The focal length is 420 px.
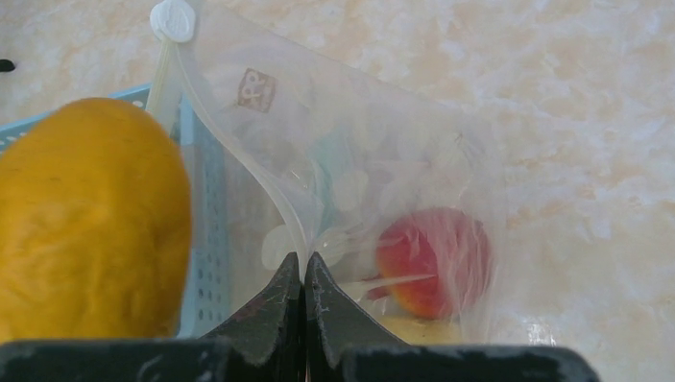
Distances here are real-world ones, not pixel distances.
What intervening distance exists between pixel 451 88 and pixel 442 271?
0.162 metres

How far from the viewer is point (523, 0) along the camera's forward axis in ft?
1.235

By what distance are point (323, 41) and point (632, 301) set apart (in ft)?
1.084

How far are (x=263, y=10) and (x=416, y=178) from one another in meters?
0.255

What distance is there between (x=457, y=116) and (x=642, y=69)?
142 millimetres

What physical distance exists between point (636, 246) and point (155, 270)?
1.048ft

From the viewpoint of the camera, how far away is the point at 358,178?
317mm

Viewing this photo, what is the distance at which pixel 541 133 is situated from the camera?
33.5 cm

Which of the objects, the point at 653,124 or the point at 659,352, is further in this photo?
the point at 653,124

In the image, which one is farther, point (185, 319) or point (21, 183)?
point (185, 319)

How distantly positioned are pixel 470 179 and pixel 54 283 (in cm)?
29.9

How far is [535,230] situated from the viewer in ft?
1.025

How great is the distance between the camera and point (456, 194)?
0.327 metres

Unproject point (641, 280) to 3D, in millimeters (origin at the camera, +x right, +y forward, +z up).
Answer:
(206, 288, -61)

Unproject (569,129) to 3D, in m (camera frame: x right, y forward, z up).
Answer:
(0.180, 0.331, 0.048)

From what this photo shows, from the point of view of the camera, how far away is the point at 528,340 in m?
0.290

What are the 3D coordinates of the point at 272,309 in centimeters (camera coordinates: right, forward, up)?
(-1.4, 9.0, -2.6)

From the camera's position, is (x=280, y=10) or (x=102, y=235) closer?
(x=102, y=235)

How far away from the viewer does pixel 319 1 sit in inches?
16.81

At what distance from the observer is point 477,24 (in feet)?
1.243

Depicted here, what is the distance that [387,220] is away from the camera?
0.999 feet

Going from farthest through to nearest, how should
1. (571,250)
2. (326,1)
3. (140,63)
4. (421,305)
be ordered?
(140,63) > (326,1) > (571,250) > (421,305)

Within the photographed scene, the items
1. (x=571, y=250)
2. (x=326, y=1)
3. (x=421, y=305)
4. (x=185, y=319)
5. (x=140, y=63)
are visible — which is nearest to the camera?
(x=185, y=319)
